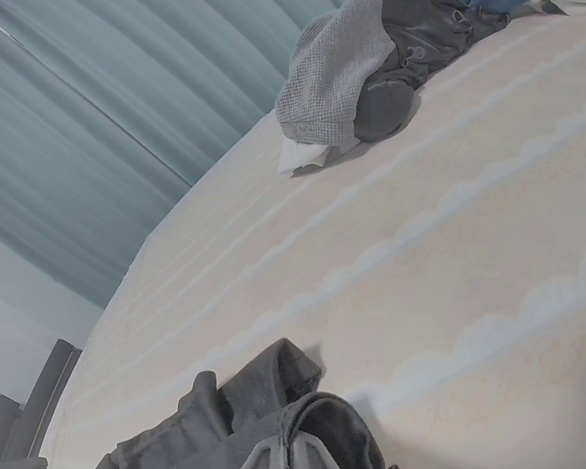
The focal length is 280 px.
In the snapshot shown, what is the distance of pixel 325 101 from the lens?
0.776 ft

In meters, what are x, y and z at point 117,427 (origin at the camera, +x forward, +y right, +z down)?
(0.232, -0.207, 0.213)

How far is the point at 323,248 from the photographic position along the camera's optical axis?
0.19 meters

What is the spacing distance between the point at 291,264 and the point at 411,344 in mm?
119

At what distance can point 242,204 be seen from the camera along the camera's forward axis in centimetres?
41.9

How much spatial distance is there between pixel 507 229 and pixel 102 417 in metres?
0.49

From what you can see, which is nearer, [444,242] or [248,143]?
[444,242]

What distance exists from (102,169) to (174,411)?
5.933ft

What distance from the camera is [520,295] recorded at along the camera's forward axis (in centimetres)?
8.6

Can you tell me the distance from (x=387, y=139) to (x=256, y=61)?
1311 millimetres

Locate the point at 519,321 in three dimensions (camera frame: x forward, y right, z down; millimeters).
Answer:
(80, 82, 27)

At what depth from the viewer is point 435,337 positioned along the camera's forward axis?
9.9 cm

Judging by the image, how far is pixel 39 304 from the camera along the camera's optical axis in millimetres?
1754

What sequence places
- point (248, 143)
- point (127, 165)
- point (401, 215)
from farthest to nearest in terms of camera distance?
point (127, 165) > point (248, 143) > point (401, 215)

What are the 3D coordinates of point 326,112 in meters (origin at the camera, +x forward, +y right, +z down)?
(0.234, 0.028, -0.105)

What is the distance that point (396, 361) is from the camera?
10.3cm

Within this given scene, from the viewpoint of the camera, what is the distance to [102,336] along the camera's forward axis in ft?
2.13

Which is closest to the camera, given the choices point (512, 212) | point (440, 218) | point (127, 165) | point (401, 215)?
point (512, 212)

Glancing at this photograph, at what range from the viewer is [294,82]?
0.811 feet

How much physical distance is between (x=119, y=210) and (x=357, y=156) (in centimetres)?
186.3

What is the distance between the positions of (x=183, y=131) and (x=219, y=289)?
56.41 inches

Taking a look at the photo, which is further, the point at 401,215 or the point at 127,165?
the point at 127,165

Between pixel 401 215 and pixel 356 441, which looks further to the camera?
pixel 401 215
